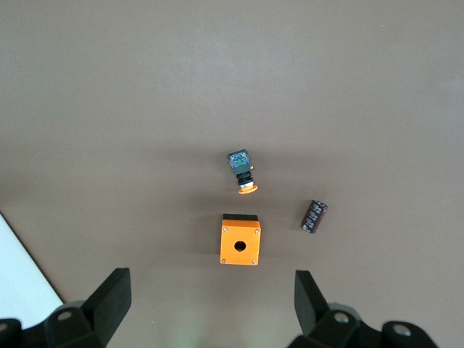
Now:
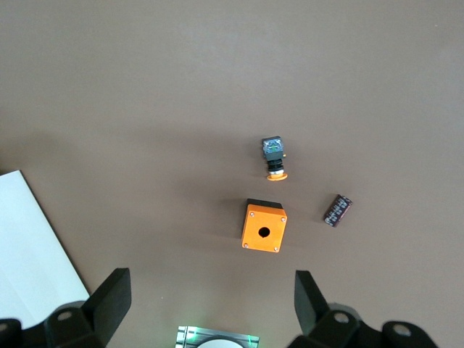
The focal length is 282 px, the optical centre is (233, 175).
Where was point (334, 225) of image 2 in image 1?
[312, 232]
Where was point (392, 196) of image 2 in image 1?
[367, 196]
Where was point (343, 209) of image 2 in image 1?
[318, 214]
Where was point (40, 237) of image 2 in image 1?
[22, 273]
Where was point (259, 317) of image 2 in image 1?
[251, 332]
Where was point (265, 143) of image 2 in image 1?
[231, 157]
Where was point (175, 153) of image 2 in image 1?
[146, 176]
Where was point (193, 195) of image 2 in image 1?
[169, 216]
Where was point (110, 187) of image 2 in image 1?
[88, 216]
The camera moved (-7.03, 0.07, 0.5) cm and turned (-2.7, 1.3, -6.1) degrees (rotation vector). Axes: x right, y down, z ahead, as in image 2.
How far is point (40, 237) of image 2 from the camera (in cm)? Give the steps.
In image 1: (22, 273)
Lens distortion: small
Without the rotation = (22, 273) rotated by (2.7, -1.3, 6.1) degrees = (6, 237)
Shift in x = 6 − 40 = -34 px
Pixels from centre = 6 − 233 = -227 px
Depth = (focal length × move right − pixels from centre × move ahead) / shift = (282 × (-7.03) − (-227) × 0.5) / (-34) = (-1982.46 − (-113.5)) / (-34) = -1868.96 / (-34) = 55.0 cm
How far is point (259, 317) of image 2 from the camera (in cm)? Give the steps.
In image 1: (251, 332)
Lens distortion: small
Without the rotation = (251, 332) rotated by (2.7, -1.3, 6.1) degrees = (229, 316)
Shift in x = 229 − 259 = -30 px
Pixels from centre = 229 − 233 = -4 px
Depth = (focal length × move right − pixels from centre × move ahead) / shift = (282 × (-7.03) − (-4) × 0.5) / (-30) = (-1982.46 − (-2)) / (-30) = -1980.46 / (-30) = 66.0 cm
